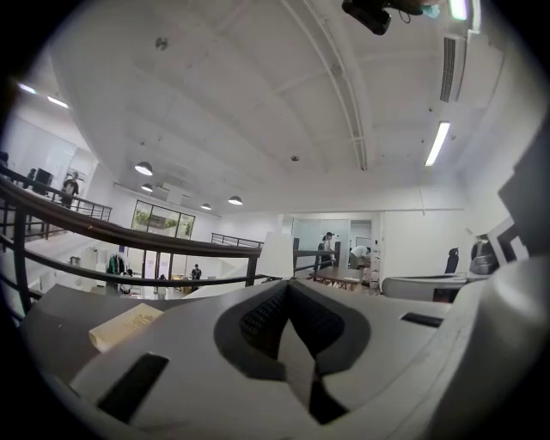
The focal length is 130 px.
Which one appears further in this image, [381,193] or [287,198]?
[287,198]

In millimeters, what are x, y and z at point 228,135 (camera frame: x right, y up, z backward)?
(-1437, 2238, -2991)

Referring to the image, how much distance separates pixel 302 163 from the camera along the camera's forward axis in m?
3.98

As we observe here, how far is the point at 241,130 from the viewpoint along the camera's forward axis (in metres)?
2.83

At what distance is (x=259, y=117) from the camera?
242.6 centimetres

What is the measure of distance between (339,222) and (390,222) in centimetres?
237.0

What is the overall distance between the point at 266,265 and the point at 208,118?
3.64m

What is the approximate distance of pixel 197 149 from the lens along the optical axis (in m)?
3.40

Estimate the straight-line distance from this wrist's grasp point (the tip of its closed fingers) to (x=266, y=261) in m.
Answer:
0.43

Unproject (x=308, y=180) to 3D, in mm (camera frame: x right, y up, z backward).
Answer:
(893, 1301, -4238)

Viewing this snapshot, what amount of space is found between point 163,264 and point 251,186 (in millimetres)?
6051

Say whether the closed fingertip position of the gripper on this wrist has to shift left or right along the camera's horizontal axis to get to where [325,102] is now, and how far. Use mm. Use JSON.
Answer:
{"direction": "right", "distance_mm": 800}

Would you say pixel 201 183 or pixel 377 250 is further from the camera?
pixel 201 183

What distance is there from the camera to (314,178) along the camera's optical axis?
162.59 inches

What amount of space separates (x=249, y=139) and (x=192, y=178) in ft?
11.84

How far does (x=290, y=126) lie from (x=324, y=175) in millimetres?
1928

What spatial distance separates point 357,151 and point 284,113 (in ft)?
6.39

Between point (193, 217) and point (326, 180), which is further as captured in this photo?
point (193, 217)

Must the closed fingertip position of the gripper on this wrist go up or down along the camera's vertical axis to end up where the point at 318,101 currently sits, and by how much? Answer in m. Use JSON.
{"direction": "up", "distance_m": 2.227}

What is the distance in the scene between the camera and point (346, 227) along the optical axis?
4905 millimetres

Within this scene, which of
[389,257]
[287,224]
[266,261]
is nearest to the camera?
[266,261]

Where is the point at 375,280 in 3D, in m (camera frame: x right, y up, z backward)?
(2.825, -1.887, -3.204)

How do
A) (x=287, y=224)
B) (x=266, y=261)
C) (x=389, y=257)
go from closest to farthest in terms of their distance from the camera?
(x=266, y=261)
(x=389, y=257)
(x=287, y=224)

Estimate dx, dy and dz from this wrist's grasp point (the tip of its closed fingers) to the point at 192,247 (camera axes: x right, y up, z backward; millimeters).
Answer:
(-459, -93, -467)

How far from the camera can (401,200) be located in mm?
2607

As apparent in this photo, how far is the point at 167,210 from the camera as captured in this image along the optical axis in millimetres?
5174

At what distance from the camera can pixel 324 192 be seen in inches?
152.31
